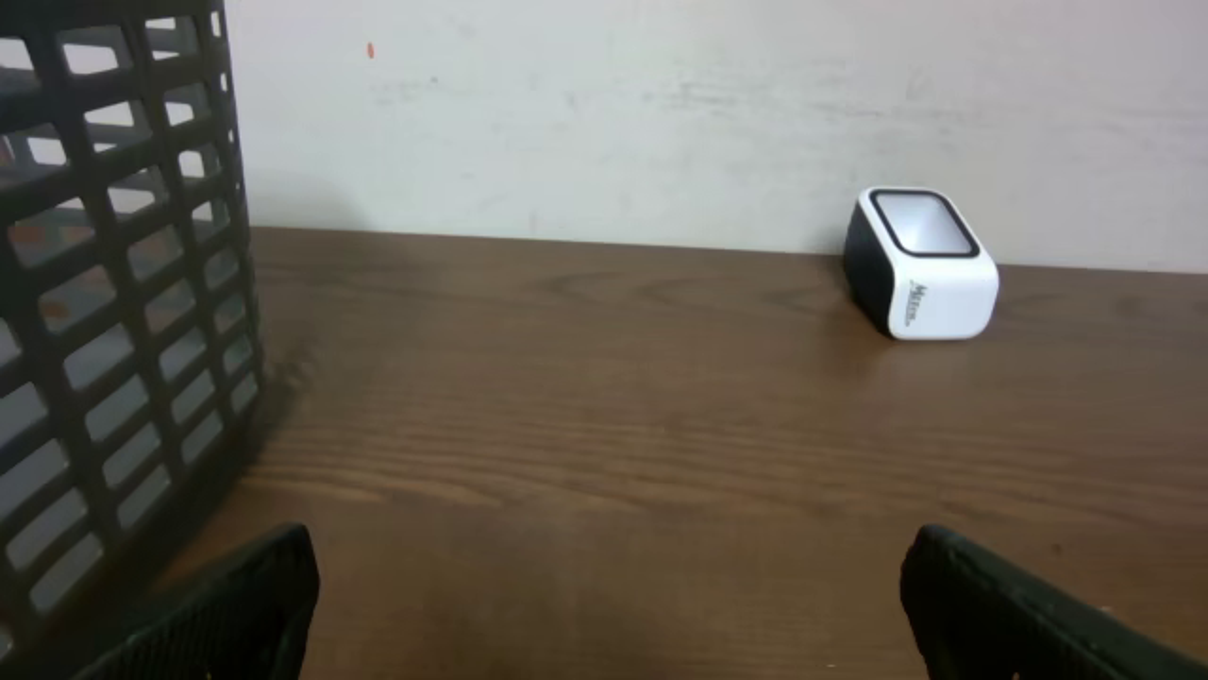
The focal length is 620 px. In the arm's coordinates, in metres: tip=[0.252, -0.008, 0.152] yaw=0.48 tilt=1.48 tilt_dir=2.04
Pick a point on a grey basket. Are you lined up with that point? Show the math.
Grey basket: at (133, 378)
Spot straight below the gripper: below the image
Gap right in the image ≈ -0.183 m
Gap up in the image ≈ 0.132 m
Image right, in the arm's axes = (cos(yaw), sin(yaw)) = (cos(0.48), sin(0.48)) = (0.887, 0.462)
Image up, in the arm's axes = (-sin(yaw), cos(yaw)) = (-0.462, 0.887)
Move = gap right × image right + gap up × image up = -0.183 × (0.887, 0.462) + 0.132 × (-0.462, 0.887) = (-0.223, 0.033) m
New position = tip + move = (0.252, -0.008) + (-0.223, 0.033) = (0.029, 0.025) m
Length of the move = √((-0.223)² + 0.033²) = 0.225 m
Lined up (within 0.02 m)? 0.225 ≥ 0.02, so no
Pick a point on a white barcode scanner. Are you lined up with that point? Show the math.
White barcode scanner: at (920, 271)
Spot straight below the gripper: below the image
Gap right in the image ≈ 0.241 m
Gap up in the image ≈ 0.352 m
Image right, in the arm's axes = (cos(yaw), sin(yaw)) = (cos(0.48), sin(0.48)) = (0.887, 0.462)
Image up, in the arm's axes = (-sin(yaw), cos(yaw)) = (-0.462, 0.887)
Move = gap right × image right + gap up × image up = 0.241 × (0.887, 0.462) + 0.352 × (-0.462, 0.887) = (0.051, 0.424) m
New position = tip + move = (0.252, -0.008) + (0.051, 0.424) = (0.303, 0.416) m
Length of the move = √(0.051² + 0.424²) = 0.427 m
Lined up (within 0.02 m)? 0.427 ≥ 0.02, so no
